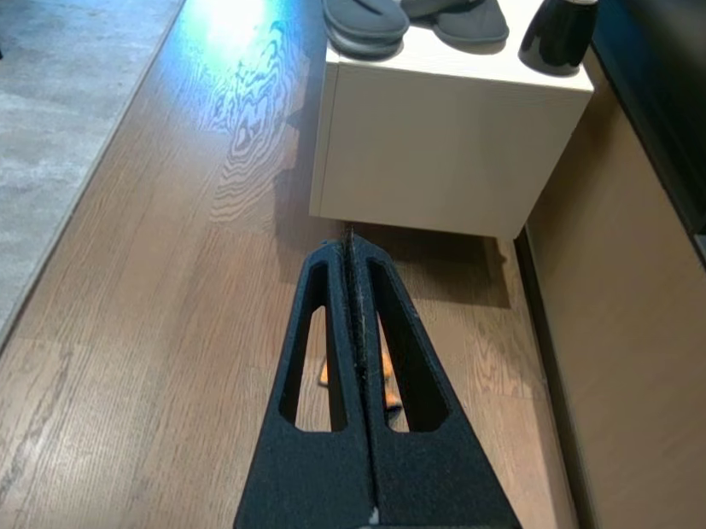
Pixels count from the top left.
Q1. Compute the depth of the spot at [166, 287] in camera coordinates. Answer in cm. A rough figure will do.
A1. 96cm

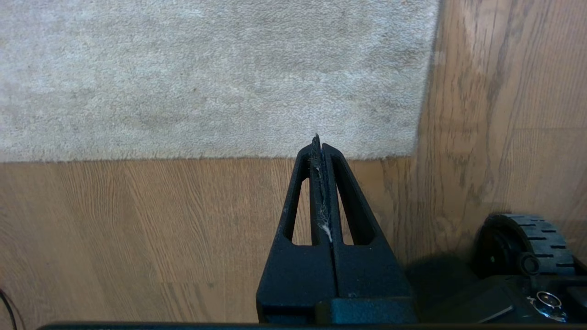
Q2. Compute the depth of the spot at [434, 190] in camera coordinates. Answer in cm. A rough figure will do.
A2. 51cm

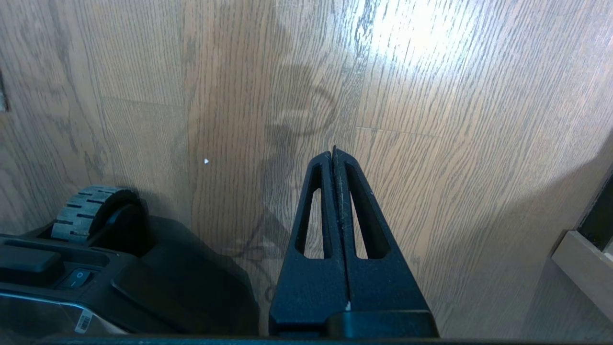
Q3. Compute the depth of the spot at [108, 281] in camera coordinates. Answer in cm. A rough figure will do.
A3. 31cm

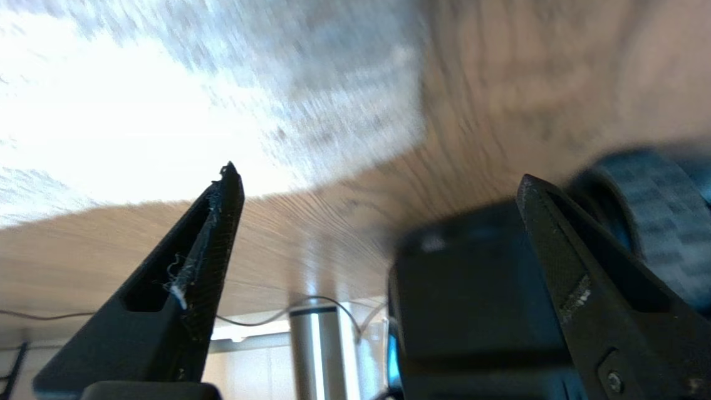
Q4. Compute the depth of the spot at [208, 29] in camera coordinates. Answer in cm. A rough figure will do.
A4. 17cm

